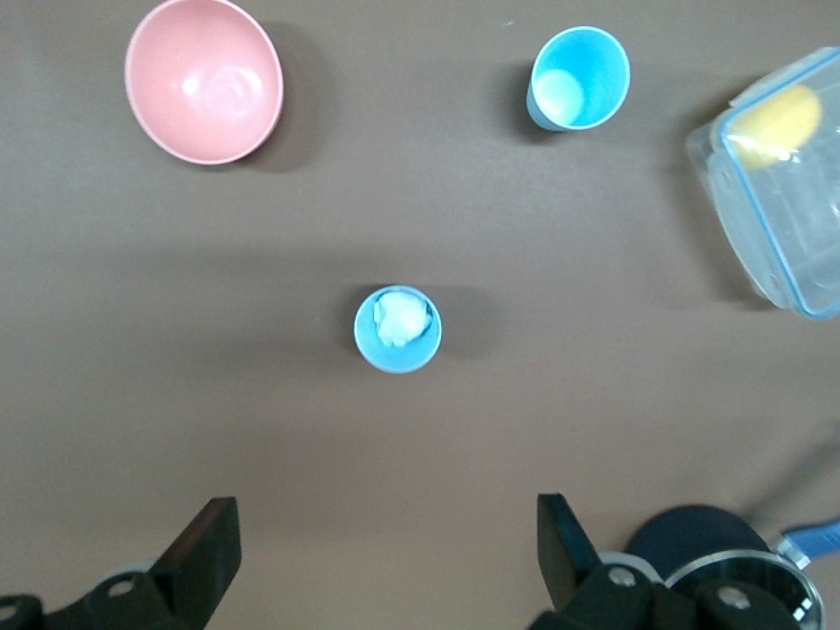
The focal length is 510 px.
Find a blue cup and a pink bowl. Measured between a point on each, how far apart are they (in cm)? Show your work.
Blue cup: at (579, 85), depth ≈ 46.5 cm
Pink bowl: at (202, 64), depth ≈ 45.8 cm
Difference in the image plane ≈ 34.5 cm
Depth difference = 46.5 - 45.8 = 0.7 cm
Straight-line distance = sqrt(difference in the image plane^2 + depth difference^2) = sqrt(34.5^2 + 0.7^2) = 34.5 cm
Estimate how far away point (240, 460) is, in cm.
56.1
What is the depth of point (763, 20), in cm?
45.6
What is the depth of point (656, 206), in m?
0.49
